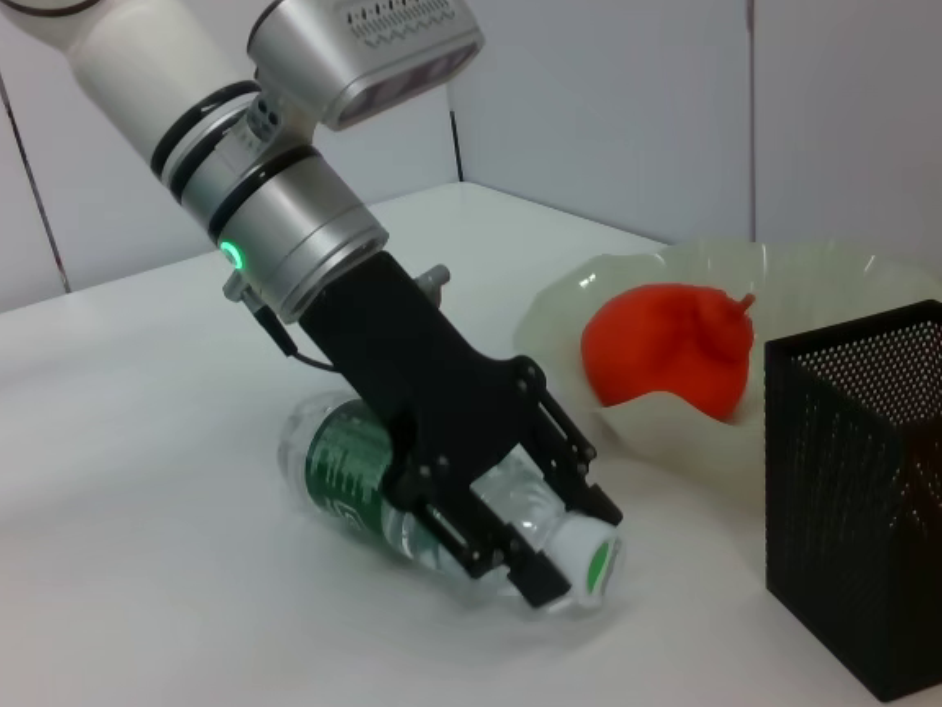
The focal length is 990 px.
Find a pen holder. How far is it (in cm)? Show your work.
Position in the image: (882, 562)
Edges: (853, 321), (853, 673)
Apparent size = 673 - 321 = 352 px
True size: about 12.6 cm
Depth = focal length * true size / apparent size = 990 * 12.6 / 352 = 35.4 cm
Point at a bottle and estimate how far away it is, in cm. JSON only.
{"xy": [337, 449], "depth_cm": 45.7}
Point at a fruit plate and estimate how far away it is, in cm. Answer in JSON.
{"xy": [808, 285], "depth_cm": 58.4}
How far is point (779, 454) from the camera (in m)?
0.369
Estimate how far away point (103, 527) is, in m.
0.528
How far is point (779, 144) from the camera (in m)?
0.650
